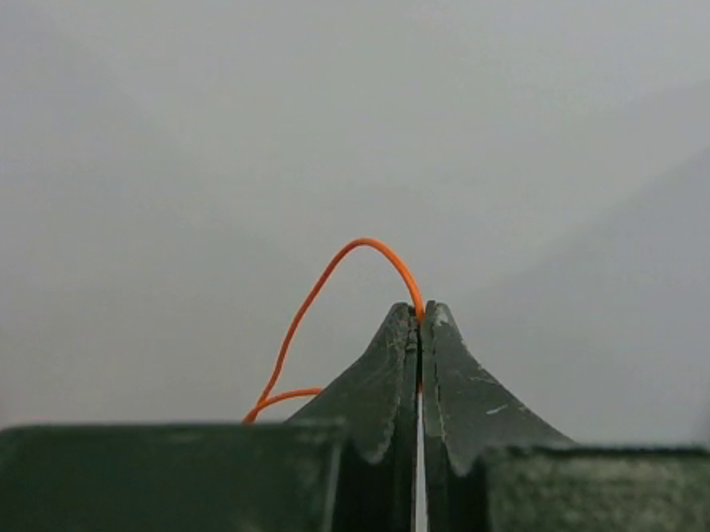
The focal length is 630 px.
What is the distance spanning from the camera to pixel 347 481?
4.4cm

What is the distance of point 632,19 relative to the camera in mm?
645

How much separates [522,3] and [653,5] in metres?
0.157

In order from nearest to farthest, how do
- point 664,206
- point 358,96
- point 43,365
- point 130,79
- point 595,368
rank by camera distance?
point 130,79 → point 358,96 → point 43,365 → point 664,206 → point 595,368

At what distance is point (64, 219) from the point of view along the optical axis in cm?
62.4

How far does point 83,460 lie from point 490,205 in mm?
686

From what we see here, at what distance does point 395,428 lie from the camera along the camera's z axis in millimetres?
78

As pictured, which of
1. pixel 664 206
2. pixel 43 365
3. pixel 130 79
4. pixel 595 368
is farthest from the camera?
pixel 595 368

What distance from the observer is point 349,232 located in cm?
68.0

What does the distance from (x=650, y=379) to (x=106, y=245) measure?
70.3 centimetres

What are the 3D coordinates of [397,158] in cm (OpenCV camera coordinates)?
(4.6, -11.4, 65.9)

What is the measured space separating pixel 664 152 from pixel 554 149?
147mm

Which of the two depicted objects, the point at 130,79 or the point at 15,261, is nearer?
the point at 130,79

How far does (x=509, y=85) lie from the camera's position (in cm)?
64.8

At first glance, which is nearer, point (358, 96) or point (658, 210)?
point (358, 96)

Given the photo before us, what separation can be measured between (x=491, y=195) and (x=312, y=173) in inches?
7.98

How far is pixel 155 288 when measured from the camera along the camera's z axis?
2.178ft

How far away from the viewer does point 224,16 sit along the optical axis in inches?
22.92

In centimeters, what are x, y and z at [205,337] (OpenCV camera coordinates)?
(-15.9, 7.7, 69.4)

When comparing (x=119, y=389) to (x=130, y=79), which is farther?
(x=119, y=389)

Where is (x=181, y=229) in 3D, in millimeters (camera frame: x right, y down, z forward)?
(-173, -38, 647)

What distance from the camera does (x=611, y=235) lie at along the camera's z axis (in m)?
0.739

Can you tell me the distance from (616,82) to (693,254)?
0.263 metres
